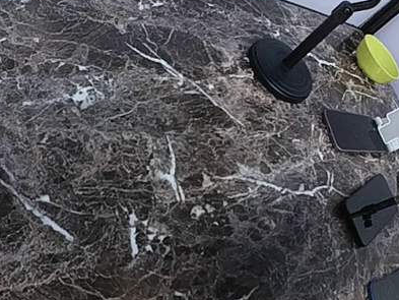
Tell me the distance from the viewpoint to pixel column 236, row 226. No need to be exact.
35 cm.
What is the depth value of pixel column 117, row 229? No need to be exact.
29 cm.
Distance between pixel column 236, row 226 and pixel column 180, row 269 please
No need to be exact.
8 cm.
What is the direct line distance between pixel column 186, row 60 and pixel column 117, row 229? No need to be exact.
23 cm.
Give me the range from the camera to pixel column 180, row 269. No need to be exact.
30 cm.
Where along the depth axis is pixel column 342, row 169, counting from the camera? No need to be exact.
48 cm.
